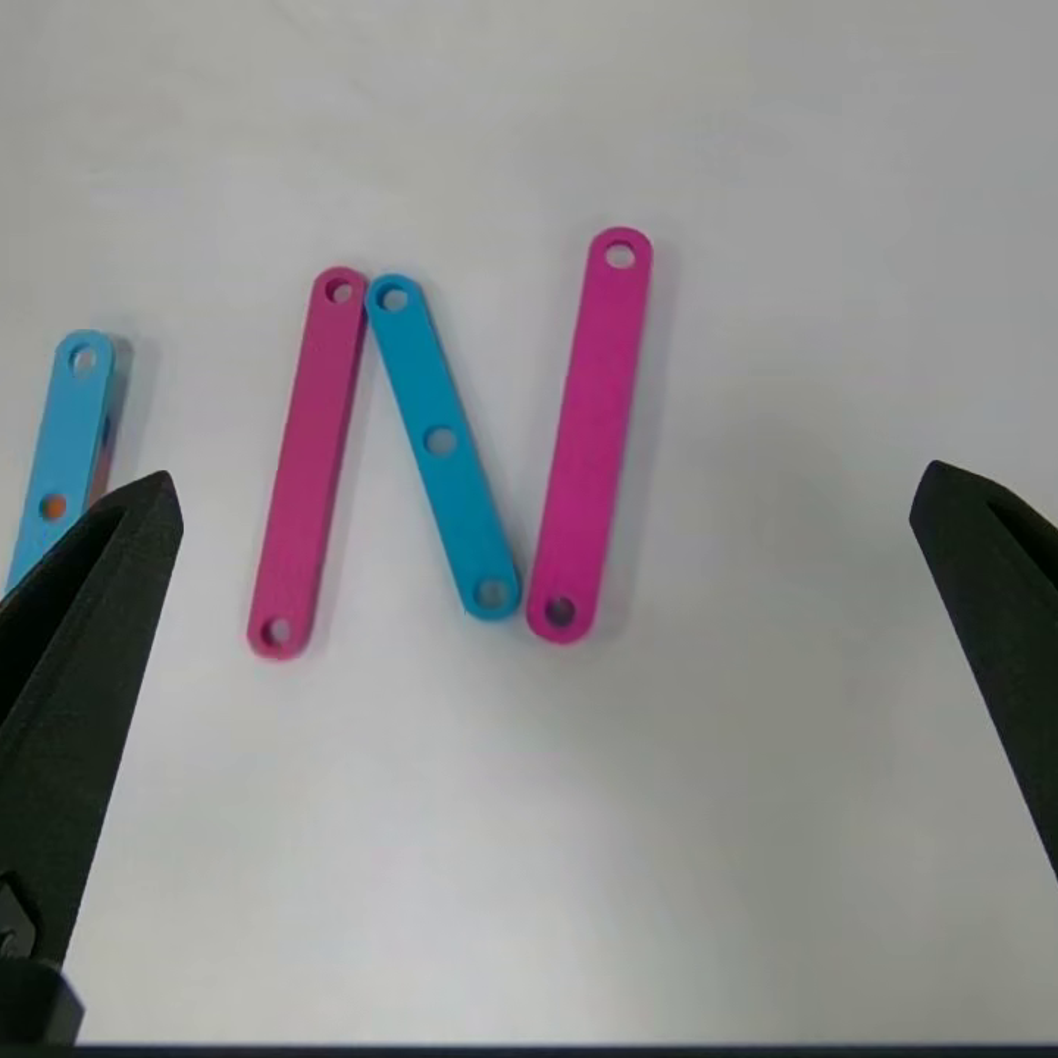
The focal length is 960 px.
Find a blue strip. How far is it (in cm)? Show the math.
Position in the image: (475, 545)
Edge pixels: (387, 274), (499, 618)
Apparent size = √((499 − 387)² + (618 − 274)²) = 362 px
True size ≈ 11.6 cm
Depth = focal length × true size ÷ apparent size = 960 × 11.6 ÷ 362 = 30.8 cm
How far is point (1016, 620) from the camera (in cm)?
10.2
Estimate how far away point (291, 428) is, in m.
0.300
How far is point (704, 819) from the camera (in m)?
0.263
